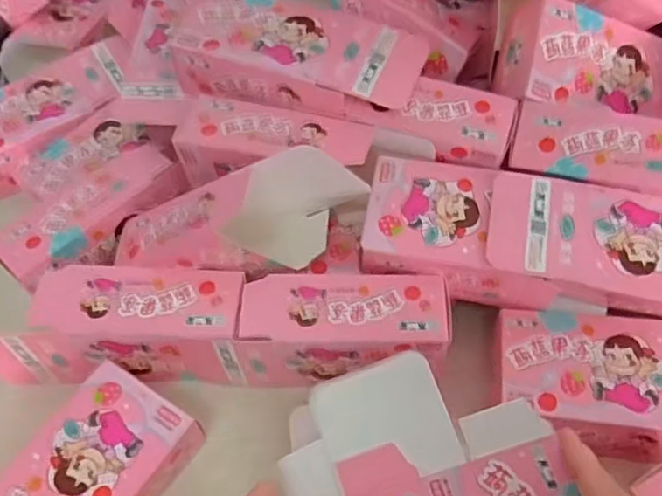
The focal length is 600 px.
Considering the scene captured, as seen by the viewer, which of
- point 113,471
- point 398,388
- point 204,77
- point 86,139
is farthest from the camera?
point 86,139

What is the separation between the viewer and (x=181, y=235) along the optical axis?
36.9cm

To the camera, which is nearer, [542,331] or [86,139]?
[542,331]

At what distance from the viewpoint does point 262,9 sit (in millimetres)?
420

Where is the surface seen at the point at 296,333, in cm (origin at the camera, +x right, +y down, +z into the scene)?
(-2.1, 5.1, 35.6)

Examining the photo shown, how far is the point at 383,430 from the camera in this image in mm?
309

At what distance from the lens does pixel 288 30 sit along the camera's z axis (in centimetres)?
40.7

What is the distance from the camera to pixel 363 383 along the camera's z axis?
0.314 m

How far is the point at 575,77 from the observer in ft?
1.271

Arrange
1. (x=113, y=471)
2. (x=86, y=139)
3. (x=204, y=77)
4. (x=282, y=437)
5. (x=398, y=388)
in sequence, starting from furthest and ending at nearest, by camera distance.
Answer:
(x=86, y=139)
(x=204, y=77)
(x=282, y=437)
(x=113, y=471)
(x=398, y=388)

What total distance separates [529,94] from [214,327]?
9.76 inches

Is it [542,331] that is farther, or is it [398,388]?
[542,331]

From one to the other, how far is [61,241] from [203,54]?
0.504 feet

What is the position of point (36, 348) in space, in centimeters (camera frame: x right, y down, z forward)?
(-18.3, 6.3, 38.2)

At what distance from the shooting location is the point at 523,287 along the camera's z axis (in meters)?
0.371

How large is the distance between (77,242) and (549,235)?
0.304 m

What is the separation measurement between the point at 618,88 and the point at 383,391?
0.266m

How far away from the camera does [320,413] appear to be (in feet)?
1.055

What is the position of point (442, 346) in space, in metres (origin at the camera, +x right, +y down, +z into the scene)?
(0.067, 0.059, 0.354)

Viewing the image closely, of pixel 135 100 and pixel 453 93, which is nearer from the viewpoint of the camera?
pixel 453 93

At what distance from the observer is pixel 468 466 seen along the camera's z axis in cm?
29.2

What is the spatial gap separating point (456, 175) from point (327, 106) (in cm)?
9.7

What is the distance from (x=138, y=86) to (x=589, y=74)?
0.318 meters
